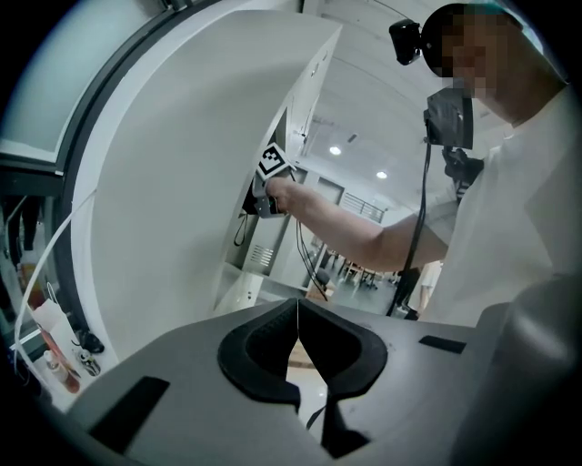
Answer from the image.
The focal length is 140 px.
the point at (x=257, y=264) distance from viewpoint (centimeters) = 47.1
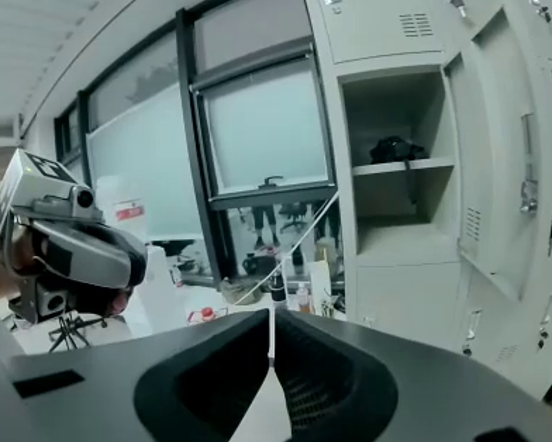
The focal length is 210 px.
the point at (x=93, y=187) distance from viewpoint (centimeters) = 200.3
